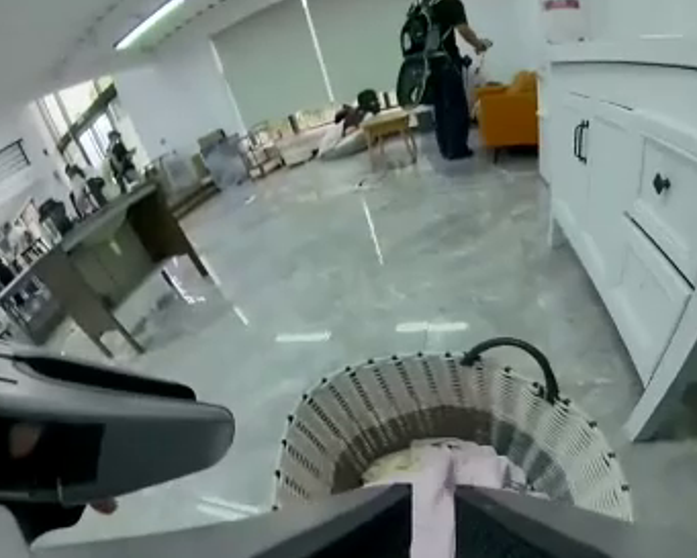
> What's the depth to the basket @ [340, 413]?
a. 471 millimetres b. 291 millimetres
a. 471 millimetres
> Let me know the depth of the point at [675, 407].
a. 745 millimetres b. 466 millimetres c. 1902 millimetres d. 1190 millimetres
b. 466 millimetres
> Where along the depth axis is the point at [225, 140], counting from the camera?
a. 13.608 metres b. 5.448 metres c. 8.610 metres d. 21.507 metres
b. 5.448 metres
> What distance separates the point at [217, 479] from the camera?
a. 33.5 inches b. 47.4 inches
a. 33.5 inches
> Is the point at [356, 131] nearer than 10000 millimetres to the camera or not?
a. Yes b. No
a. Yes
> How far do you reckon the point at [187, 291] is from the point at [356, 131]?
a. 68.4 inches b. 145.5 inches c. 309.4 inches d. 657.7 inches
b. 145.5 inches
